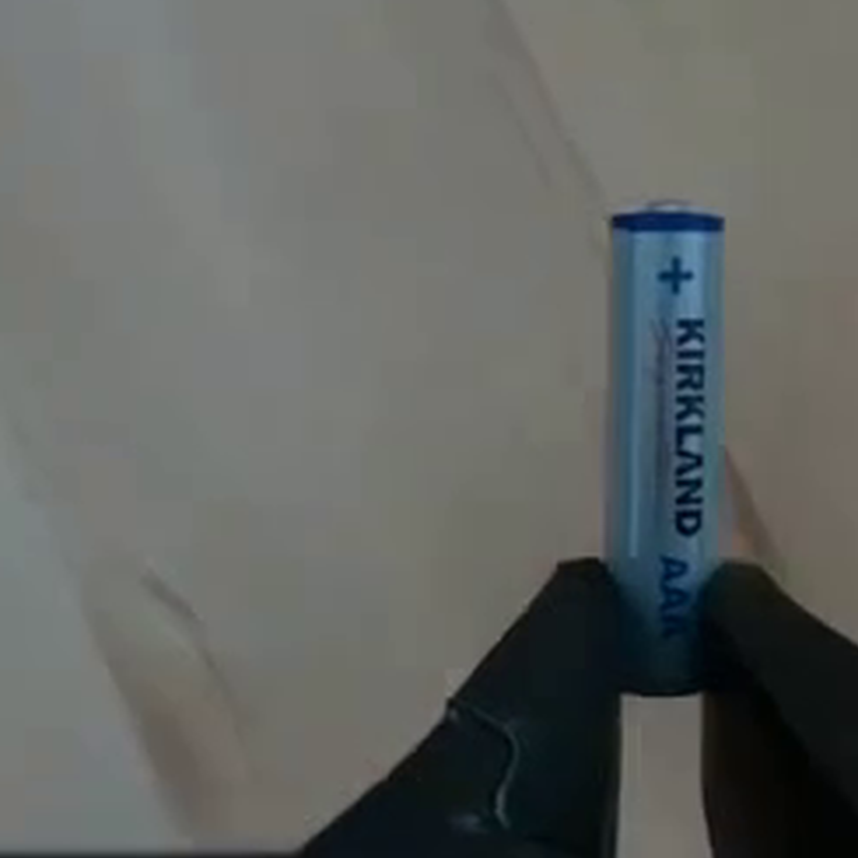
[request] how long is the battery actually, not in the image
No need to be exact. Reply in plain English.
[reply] Along its longest axis, the battery measures 44 mm.
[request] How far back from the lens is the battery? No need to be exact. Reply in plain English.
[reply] The distance between the camera and the battery comes out to 101 mm.
